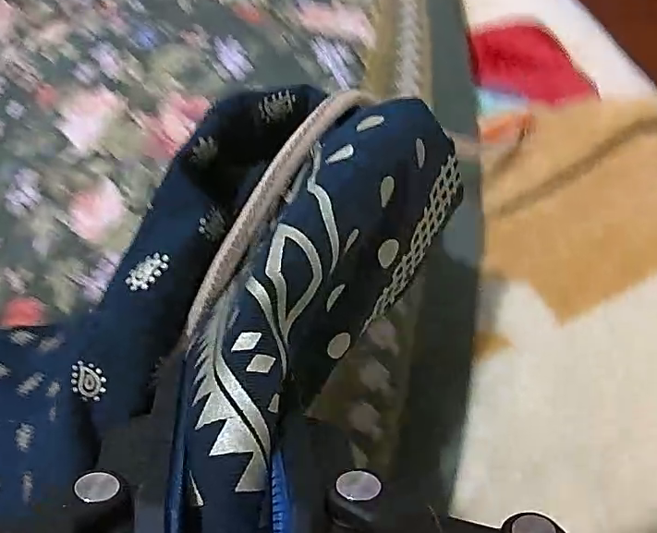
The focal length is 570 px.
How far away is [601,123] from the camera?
24.8cm

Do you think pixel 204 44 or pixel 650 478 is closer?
pixel 650 478

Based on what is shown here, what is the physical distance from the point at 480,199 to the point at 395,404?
0.10 meters

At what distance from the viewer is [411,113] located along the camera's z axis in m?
0.13

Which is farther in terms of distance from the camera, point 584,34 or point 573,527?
point 584,34

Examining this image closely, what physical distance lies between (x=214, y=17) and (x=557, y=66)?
230 millimetres

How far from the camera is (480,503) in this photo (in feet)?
0.60

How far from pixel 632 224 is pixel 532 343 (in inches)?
2.72

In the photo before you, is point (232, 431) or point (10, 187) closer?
point (232, 431)

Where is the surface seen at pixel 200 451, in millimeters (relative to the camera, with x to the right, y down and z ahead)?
(-20, 31, 90)

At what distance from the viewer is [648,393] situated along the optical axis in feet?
0.59

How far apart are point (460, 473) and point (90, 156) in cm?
25.4

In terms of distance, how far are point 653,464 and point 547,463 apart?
0.133 feet

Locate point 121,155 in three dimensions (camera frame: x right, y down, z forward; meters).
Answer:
(-0.113, -0.061, 0.296)

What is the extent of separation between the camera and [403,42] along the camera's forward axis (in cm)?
33.6

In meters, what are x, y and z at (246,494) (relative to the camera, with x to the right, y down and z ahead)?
(-0.012, 0.038, 0.088)

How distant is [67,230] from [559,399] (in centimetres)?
25.1

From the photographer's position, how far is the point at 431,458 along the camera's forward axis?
0.642 ft

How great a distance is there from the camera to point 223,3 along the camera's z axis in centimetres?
42.6

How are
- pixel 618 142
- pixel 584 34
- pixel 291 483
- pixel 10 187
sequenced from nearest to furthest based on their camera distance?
pixel 291 483, pixel 618 142, pixel 10 187, pixel 584 34

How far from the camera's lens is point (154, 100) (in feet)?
1.02

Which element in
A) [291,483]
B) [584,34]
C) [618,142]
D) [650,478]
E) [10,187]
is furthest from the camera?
[584,34]

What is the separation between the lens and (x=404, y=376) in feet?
0.67
